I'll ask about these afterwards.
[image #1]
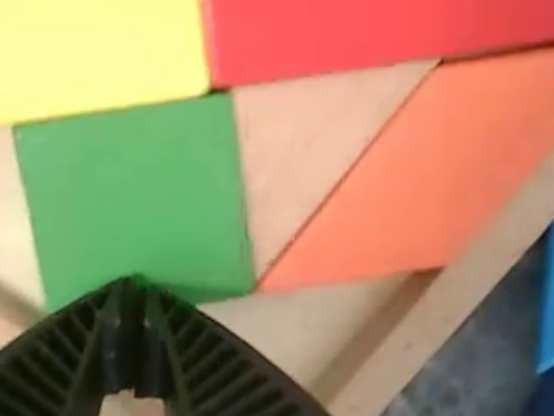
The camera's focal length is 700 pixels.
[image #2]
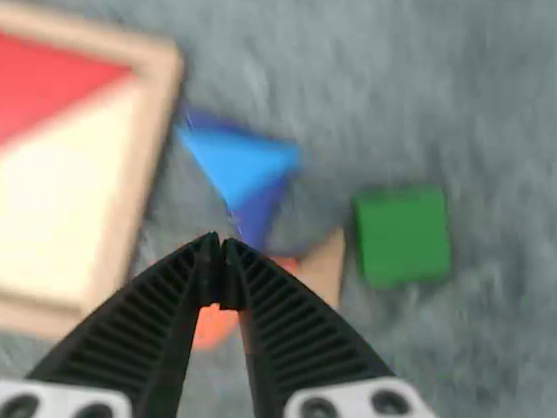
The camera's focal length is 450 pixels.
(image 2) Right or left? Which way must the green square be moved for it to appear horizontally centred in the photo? left
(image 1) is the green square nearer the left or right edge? left
